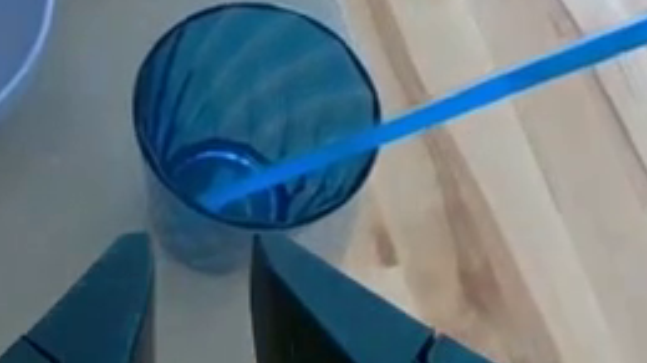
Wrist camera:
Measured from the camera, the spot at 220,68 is 12.9 in away.
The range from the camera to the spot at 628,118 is 18.3 in.
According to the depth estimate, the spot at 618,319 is 16.6 in from the camera.
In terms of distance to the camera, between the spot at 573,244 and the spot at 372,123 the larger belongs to the spot at 573,244.
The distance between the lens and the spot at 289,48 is 12.5 in.
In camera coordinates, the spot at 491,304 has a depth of 16.1 in.
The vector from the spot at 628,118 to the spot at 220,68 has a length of 9.5 in.
